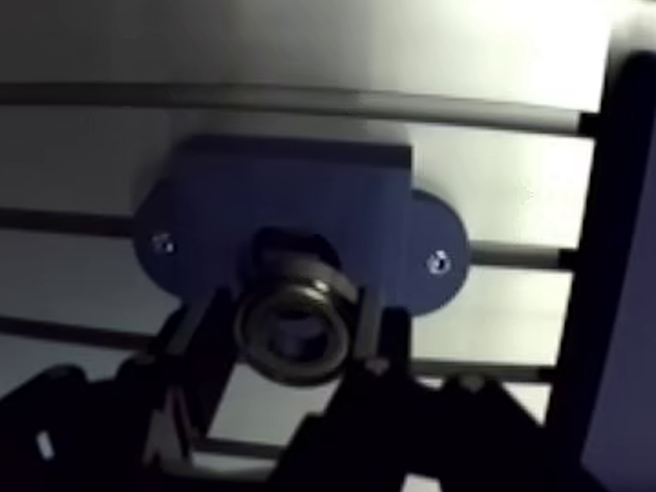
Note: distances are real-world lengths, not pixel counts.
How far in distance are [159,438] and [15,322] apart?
0.642 feet

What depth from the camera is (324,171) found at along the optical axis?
21.2cm

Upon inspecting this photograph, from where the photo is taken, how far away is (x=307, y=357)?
0.596ft

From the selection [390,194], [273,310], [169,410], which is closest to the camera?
[169,410]

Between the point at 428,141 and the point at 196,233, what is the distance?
81 mm

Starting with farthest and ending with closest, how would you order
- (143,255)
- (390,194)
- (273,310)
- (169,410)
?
(143,255) → (390,194) → (273,310) → (169,410)

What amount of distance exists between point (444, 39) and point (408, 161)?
4.1cm

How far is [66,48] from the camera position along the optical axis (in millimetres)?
228

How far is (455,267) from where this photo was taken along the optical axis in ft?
0.774

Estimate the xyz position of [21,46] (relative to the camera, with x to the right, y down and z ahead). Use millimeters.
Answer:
(-113, -71, 230)

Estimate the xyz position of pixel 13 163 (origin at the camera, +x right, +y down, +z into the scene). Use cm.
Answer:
(-12.2, -3.1, 25.0)

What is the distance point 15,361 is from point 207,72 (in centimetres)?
16.0

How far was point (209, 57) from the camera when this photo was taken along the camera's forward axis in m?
0.225

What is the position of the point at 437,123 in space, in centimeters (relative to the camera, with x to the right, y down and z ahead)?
(3.6, -4.0, 22.6)

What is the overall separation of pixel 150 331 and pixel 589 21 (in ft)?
0.653

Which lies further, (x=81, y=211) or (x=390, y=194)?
(x=81, y=211)

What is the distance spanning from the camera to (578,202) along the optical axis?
0.754 feet

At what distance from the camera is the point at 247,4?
0.708 ft

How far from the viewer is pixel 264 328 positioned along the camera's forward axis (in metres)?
0.180

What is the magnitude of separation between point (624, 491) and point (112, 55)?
10.61 inches

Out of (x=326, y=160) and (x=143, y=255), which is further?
(x=143, y=255)

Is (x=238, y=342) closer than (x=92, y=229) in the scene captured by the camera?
Yes

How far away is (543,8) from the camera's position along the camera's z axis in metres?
0.205
